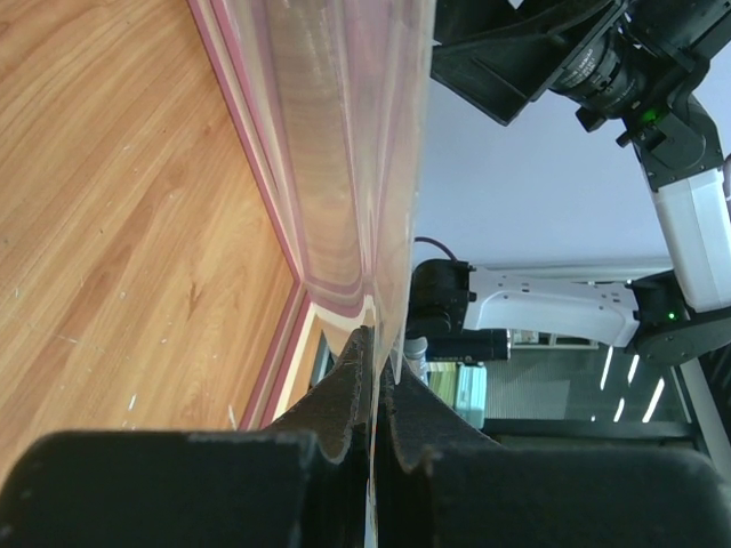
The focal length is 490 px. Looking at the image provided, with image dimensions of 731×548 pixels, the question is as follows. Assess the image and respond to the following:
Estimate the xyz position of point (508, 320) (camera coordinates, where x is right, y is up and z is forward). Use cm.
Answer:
(17.2, -5.6, 58.8)

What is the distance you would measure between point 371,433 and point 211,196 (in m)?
0.281

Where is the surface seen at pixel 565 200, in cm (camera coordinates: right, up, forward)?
(34.2, 12.5, 83.2)

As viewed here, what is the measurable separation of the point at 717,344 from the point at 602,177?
35.8 centimetres

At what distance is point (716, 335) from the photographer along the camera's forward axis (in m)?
0.505

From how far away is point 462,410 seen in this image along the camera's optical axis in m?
4.024

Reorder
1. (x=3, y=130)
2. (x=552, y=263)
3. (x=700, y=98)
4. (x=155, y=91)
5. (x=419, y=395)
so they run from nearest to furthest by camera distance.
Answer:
(x=419, y=395), (x=3, y=130), (x=155, y=91), (x=700, y=98), (x=552, y=263)

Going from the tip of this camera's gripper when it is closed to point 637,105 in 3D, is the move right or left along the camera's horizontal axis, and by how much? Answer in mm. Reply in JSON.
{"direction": "right", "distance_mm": 216}

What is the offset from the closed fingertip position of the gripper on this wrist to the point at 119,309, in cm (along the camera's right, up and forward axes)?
(-12.2, 0.1, 9.4)

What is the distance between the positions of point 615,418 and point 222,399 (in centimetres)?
469.6

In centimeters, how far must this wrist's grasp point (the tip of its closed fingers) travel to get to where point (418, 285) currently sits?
45.2

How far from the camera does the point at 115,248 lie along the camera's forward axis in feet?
0.794

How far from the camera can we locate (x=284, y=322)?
421mm

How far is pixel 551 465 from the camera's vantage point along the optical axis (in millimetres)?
33

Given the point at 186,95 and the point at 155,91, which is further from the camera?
the point at 186,95

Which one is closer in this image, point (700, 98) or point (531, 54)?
point (531, 54)

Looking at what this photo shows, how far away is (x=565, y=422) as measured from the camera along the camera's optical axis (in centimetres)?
422.1

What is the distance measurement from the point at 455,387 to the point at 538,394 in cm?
81.0

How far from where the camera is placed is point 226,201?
346 millimetres

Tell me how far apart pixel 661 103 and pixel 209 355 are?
0.384 metres

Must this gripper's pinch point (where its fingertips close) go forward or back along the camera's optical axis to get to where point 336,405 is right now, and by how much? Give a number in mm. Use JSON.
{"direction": "back", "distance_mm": 63}

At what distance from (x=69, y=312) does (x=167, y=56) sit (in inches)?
6.30

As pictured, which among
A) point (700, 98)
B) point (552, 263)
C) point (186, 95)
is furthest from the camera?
point (552, 263)

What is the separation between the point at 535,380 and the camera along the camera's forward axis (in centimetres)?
444.6

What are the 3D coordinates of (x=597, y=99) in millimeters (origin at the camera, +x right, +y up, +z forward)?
(183, 137, 384)

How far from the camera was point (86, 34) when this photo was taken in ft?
0.753

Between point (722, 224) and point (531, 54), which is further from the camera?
point (722, 224)
